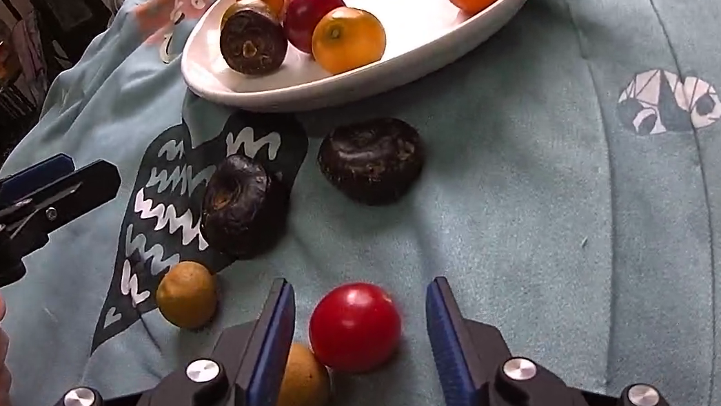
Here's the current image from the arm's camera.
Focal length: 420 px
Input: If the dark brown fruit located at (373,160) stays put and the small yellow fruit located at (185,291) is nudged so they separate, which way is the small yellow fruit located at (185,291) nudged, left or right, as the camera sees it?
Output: left
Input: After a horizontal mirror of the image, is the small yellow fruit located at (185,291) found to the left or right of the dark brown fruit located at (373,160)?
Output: right
